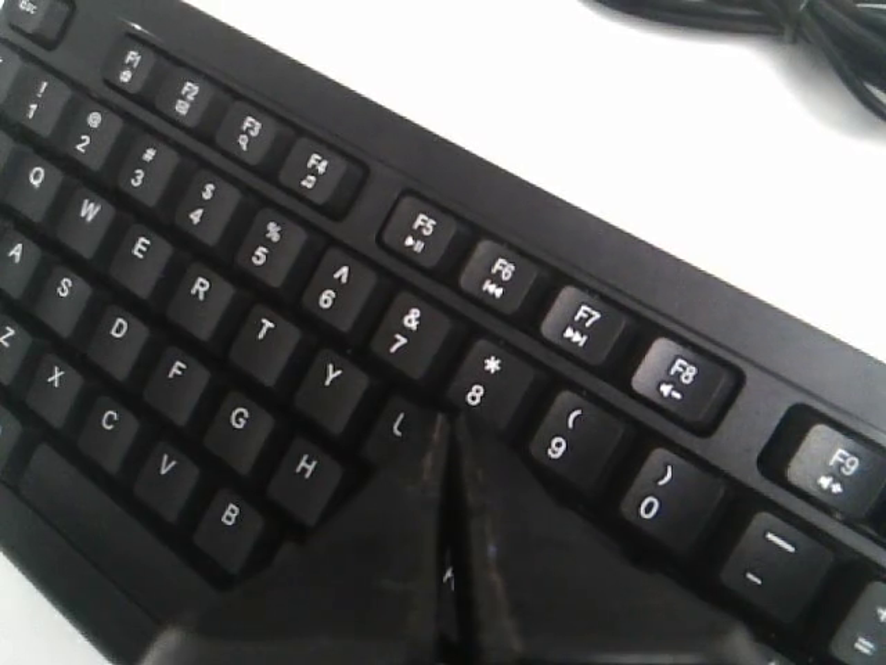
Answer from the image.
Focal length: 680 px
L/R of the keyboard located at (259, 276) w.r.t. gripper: left
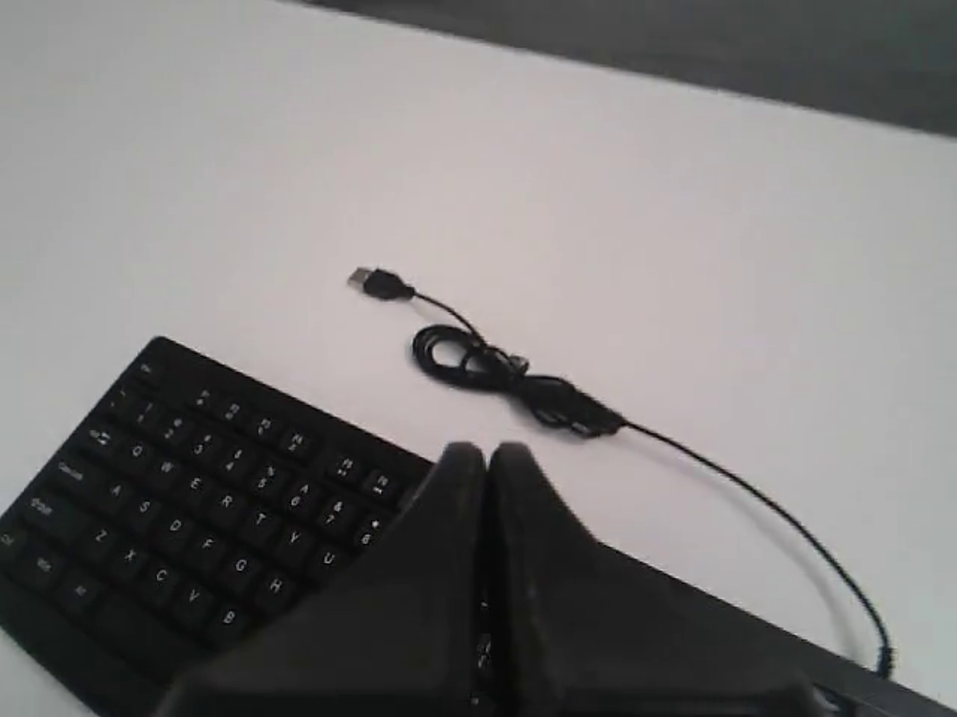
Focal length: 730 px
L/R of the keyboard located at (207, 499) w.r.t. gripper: left
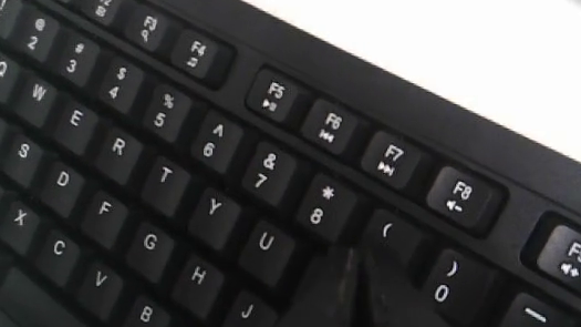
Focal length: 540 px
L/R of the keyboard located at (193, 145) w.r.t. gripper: left
